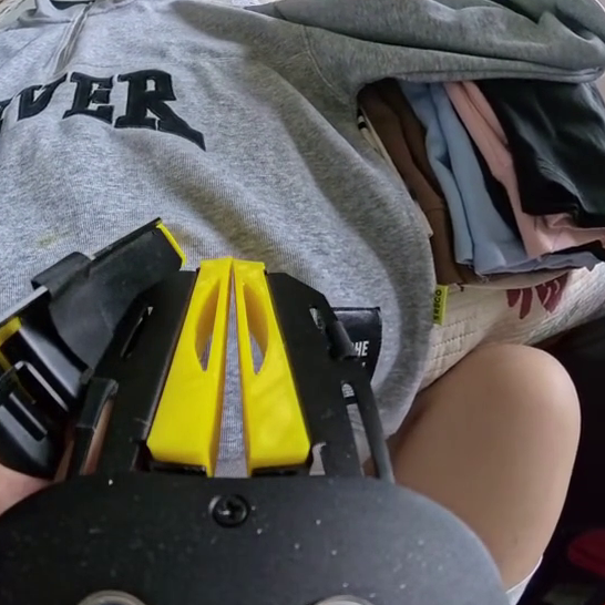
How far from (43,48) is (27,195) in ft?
1.037

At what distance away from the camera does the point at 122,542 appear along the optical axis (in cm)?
3.8

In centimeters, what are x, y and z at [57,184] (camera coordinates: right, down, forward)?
(-18.6, -8.9, 17.7)

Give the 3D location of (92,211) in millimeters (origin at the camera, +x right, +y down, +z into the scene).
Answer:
(-148, -64, 181)

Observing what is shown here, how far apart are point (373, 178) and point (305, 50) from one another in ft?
0.655

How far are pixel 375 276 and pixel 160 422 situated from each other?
0.219m

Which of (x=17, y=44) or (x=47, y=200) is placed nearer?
(x=47, y=200)

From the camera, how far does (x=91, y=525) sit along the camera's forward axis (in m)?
0.038

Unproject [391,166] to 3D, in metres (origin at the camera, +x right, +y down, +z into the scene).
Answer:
(0.095, -0.134, 0.296)

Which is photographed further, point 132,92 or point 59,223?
point 132,92

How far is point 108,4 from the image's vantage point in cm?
28.7

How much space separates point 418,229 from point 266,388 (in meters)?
0.219

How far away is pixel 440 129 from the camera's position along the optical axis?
28.2cm

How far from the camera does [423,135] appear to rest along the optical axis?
300 mm

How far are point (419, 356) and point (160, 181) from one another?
0.260 meters

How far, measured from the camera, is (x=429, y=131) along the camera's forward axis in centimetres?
29.1

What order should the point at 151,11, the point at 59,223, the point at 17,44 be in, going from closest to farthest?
the point at 59,223
the point at 17,44
the point at 151,11

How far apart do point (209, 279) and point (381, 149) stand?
0.918 feet

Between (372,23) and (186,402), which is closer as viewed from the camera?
(186,402)

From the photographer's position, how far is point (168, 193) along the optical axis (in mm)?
215

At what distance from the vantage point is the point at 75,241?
0.169 meters

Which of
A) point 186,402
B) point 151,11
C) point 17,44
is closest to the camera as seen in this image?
point 186,402

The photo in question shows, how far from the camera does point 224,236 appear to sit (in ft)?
0.711
